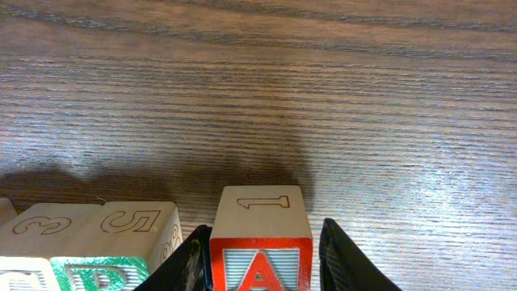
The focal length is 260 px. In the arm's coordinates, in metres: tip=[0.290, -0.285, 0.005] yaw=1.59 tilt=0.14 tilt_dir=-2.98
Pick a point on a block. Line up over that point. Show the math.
Block: pixel (261, 238)
Where the gripper would land: (255, 238)
Error right in the image ≈ 0.001 m
Error up in the image ≈ 0.012 m
Image right, in the arm's axes = (cos(yaw), sin(yaw)) = (cos(1.59), sin(1.59)) = (-0.019, 1.000)
Image up, in the arm's axes = (-sin(yaw), cos(yaw)) = (-1.000, -0.019)
Move = error right × image right + error up × image up = 0.001 × (-0.019, 1.000) + 0.012 × (-1.000, -0.019) = (-0.012, 0.001) m
Target = tip + move = (0.290, -0.285) + (-0.012, 0.001) = (0.278, -0.284) m
Distance to move = √((-0.012)² + 0.001²) = 0.012 m
Already lined up (within 0.02 m)? 0.012 < 0.02, so yes
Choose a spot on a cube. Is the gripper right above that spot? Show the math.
Cube: pixel (35, 234)
Where the gripper would land: (255, 238)
Error right in the image ≈ -0.077 m
Error up in the image ≈ 0.003 m
Image right, in the arm's axes = (cos(yaw), sin(yaw)) = (cos(1.59), sin(1.59)) = (-0.019, 1.000)
Image up, in the arm's axes = (-sin(yaw), cos(yaw)) = (-1.000, -0.019)
Move = error right × image right + error up × image up = -0.077 × (-0.019, 1.000) + 0.003 × (-1.000, -0.019) = (-0.002, -0.077) m
Target = tip + move = (0.290, -0.285) + (-0.002, -0.077) = (0.288, -0.362) m
Distance to move = √((-0.002)² + (-0.077)²) = 0.077 m
Lined up (within 0.02 m)? 0.077 ≥ 0.02, so no
